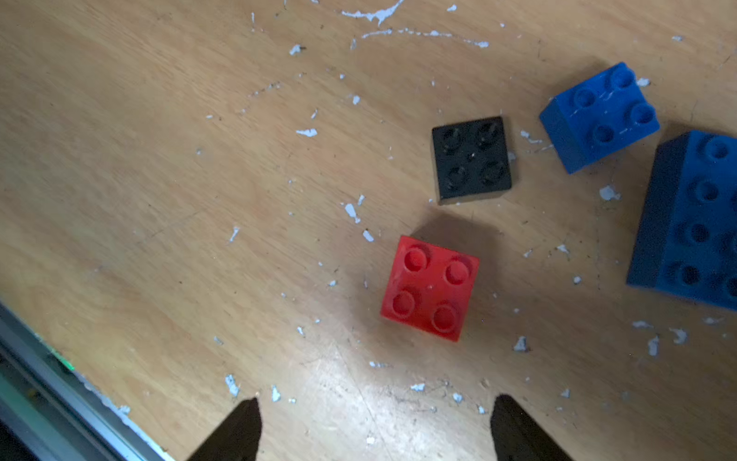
The camera is separated from the blue square brick at x=599, y=117 by 14 cm.
For the red square brick at x=429, y=287 versus the spot at pixel x=401, y=132, the deeper object is the spot at pixel x=401, y=132.
A string stretched from the blue square brick at x=599, y=117 to the black square brick at x=471, y=159 would measure 6 cm.
From the camera's viewpoint, the closer of the spot at pixel x=297, y=111 and the spot at pixel x=577, y=142 is the spot at pixel x=577, y=142.
The red square brick at x=429, y=287 and the spot at pixel x=401, y=132 sit about 8 cm from each other.
The camera sees the black square brick at x=471, y=159 at a depth of 14 cm.
The spot at pixel x=564, y=183 sits 15 cm from the camera.
For the spot at pixel x=95, y=40 versus the spot at pixel x=418, y=225, closer to the camera is the spot at pixel x=418, y=225.
